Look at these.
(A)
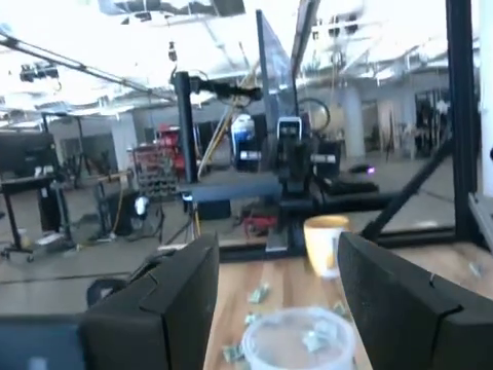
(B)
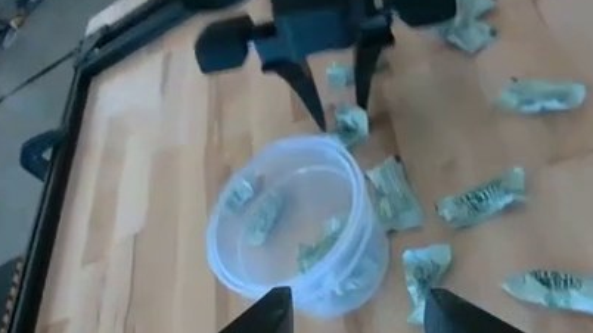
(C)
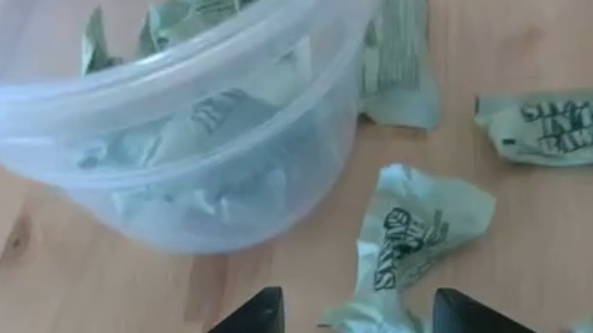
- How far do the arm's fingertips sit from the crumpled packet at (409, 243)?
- about 0.028 m
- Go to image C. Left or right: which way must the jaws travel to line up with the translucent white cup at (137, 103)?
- left
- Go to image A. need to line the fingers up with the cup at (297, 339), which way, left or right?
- right
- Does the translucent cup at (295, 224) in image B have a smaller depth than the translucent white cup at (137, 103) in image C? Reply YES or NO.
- NO
